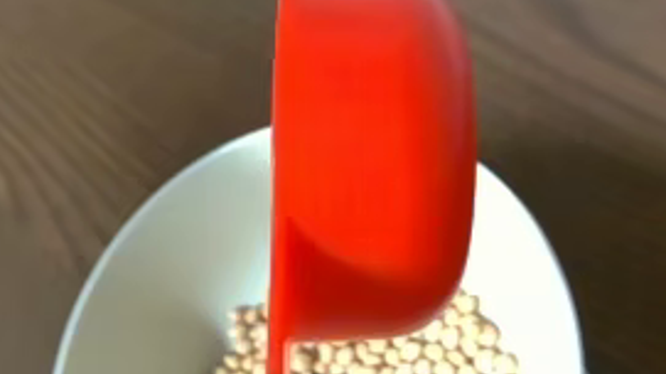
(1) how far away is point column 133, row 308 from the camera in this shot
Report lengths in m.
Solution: 0.284
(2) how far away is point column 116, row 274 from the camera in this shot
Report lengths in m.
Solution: 0.278
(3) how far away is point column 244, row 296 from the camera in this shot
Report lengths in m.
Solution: 0.311
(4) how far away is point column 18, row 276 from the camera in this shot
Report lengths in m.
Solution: 0.433
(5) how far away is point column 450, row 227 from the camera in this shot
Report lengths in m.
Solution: 0.098
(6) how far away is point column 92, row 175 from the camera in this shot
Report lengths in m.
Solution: 0.445
